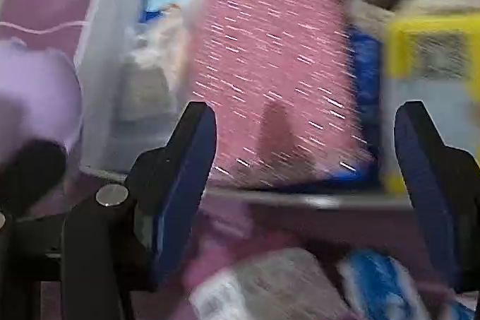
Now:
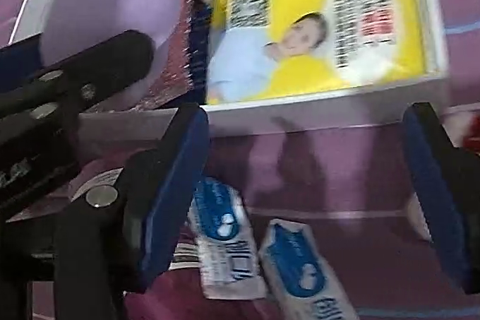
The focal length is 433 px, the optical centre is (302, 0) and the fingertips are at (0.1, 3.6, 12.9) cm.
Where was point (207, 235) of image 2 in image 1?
out of view
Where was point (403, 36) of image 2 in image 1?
out of view
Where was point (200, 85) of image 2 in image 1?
[373, 152]
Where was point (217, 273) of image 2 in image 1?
out of view
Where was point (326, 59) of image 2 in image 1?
out of view
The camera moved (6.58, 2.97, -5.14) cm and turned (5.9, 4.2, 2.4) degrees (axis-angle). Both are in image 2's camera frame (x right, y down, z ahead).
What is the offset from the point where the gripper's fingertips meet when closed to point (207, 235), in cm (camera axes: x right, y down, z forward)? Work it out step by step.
Match in image 1: out of view, so can't triangulate
Depth ≈ 16.4 cm
Right of the camera ≈ -4.1 cm
Down from the camera ≈ 10.1 cm
Offset = (right, down, depth) − fingertips = (-4.1, 10.1, 16.4) − (0.1, 3.6, 12.9) = (-4.2, 6.5, 3.5) cm
Between the fingers? no
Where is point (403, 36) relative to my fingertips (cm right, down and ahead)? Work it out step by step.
Match in image 1: out of view, so can't triangulate
Depth ≈ 17.4 cm
Right of the camera = (x − centre x) × depth ÷ focal length = (403 − 302) × 17.4 ÷ 433 = 4.1 cm
Down from the camera = (y − centre y) × depth ÷ focal length = (36 − 0) × 17.4 ÷ 433 = 1.4 cm
Offset = (right, down, depth) − fingertips = (4.1, 1.4, 17.4) − (0.1, 3.6, 12.9) = (4.0, -2.2, 4.5) cm
Between the fingers? no
